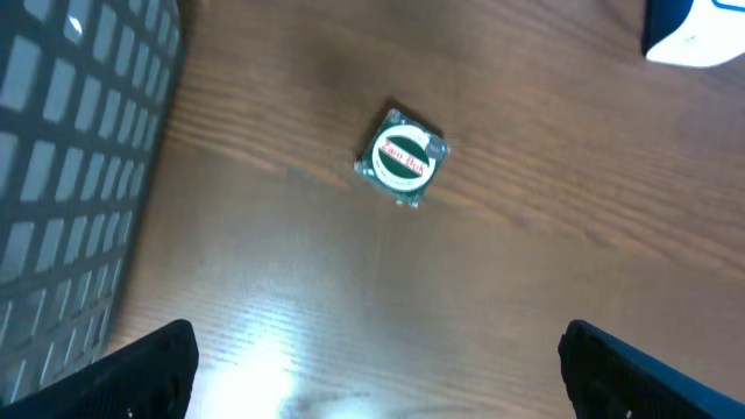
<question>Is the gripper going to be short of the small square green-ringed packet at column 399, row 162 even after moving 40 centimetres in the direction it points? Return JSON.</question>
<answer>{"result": false}</answer>
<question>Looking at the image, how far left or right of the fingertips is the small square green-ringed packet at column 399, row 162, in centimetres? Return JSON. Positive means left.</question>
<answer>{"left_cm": -2.1}</answer>
